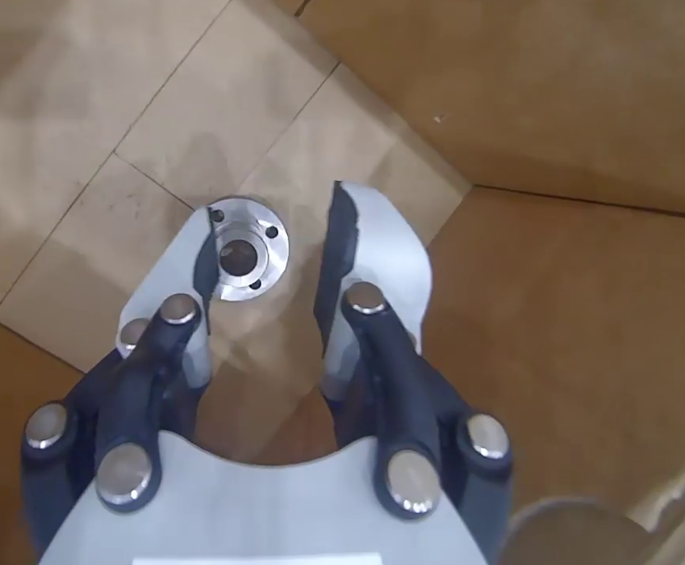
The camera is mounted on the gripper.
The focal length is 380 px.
### Say which is nearer to the lens: the spot at (645,245) or the spot at (307,227).
A. the spot at (307,227)
B. the spot at (645,245)
B.

### So which is further, the spot at (656,423) or the spot at (540,155)?
A. the spot at (540,155)
B. the spot at (656,423)
A.

### farther from camera: the spot at (45,222) than the spot at (503,192)?
A. Yes
B. No
B.

### How far back from the lens is the spot at (376,350)?
A. 84 mm
B. 29 mm
C. 50 mm
A.

### Estimate the true distance between the spot at (376,350) and the spot at (645,245).
A. 218 mm
B. 118 mm
B.

### How much distance lies between the spot at (503,192) and the spot at (45,222), point to point?
A. 239 mm
B. 497 mm
A.

